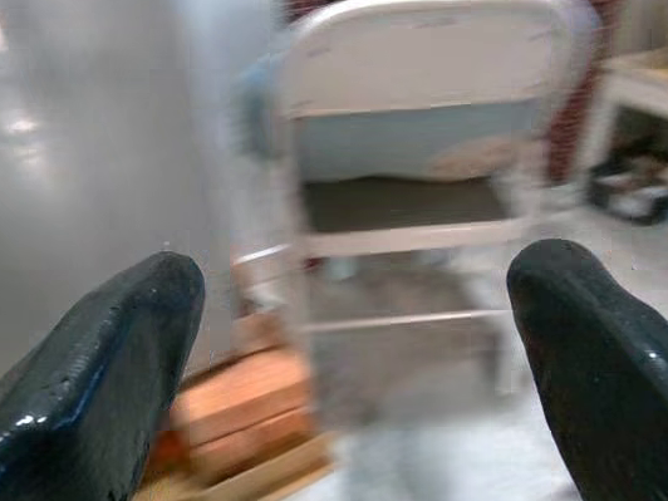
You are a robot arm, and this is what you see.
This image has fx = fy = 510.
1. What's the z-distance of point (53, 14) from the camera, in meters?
0.473 m
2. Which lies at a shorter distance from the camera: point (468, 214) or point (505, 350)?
point (468, 214)
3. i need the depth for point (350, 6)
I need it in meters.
0.570 m
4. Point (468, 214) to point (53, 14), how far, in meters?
0.639 m
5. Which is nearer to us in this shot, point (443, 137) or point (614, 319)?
point (614, 319)
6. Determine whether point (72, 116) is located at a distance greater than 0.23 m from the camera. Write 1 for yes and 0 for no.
1
